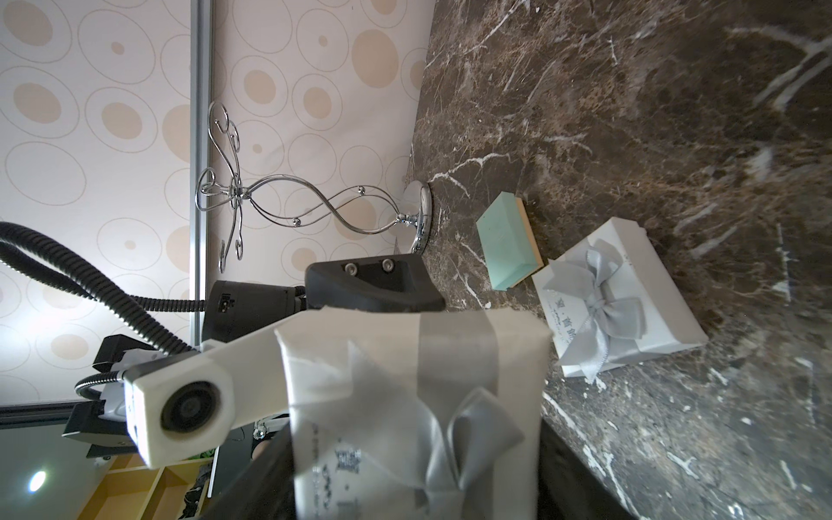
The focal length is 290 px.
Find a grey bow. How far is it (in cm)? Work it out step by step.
Pixel: (434, 457)
Opposite edges: (349, 366), (481, 474)
Size in the image = √((481 − 349)² + (474 − 366)²) = 171 px
Physical size ≈ 4.1 cm
Depth = focal length × physical size / size in the image = 290 × 4.1 / 171 = 7.0 cm
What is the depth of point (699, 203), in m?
0.170
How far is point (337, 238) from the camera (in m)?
0.726
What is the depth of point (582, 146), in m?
0.246
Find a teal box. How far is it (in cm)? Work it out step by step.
Pixel: (507, 239)
Opposite edges: (493, 202), (519, 281)
Size in the image = √((519 − 493)² + (281 − 202)²) = 83 px
Physical size ≈ 8.1 cm
Depth = focal length × physical size / size in the image = 290 × 8.1 / 83 = 28.3 cm
